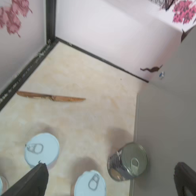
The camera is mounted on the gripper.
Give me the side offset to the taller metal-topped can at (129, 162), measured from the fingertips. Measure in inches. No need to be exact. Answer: Right: 2 inches
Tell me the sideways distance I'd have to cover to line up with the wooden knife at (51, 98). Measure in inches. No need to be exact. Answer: Left: 8 inches
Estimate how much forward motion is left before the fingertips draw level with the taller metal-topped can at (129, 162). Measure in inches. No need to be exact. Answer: Roughly 6 inches
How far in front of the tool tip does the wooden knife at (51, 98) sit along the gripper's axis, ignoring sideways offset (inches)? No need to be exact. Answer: Roughly 13 inches
